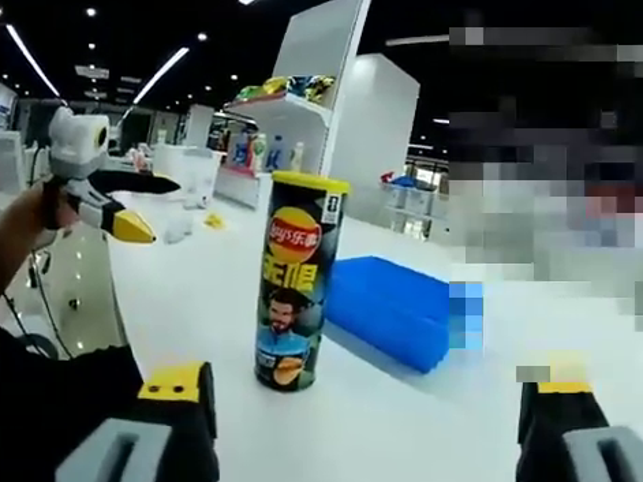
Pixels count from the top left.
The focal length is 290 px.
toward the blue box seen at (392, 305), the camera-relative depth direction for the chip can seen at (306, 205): farther
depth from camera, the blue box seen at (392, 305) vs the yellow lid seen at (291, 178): farther
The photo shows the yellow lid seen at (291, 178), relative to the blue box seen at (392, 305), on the left.
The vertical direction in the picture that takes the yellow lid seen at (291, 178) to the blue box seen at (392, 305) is down.
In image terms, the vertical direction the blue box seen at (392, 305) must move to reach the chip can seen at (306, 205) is up.
